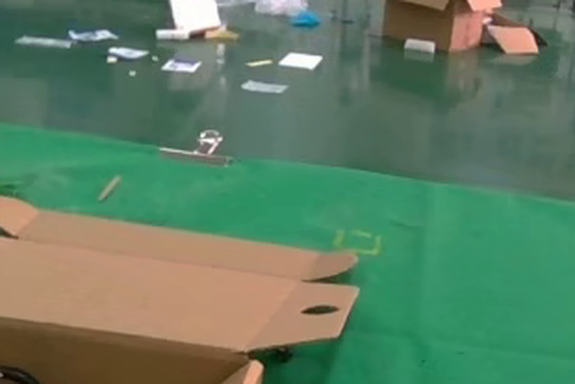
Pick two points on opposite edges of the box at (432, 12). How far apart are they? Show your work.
Real size ≈ 57.0 cm
Endpoints: (385, 6), (484, 19)
Apparent size = √((484 - 385)² + (19 - 6)²) = 100 px
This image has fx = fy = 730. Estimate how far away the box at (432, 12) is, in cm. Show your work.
Distance = focal length × real size / apparent size = 730 × 57.0 / 100 = 416.1 cm
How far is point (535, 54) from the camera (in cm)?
420.1
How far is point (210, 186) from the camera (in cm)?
68.8
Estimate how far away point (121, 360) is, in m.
0.39
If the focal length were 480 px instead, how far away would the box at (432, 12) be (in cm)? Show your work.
Distance = focal length × real size / apparent size = 480 × 57.0 / 100 = 273.6 cm
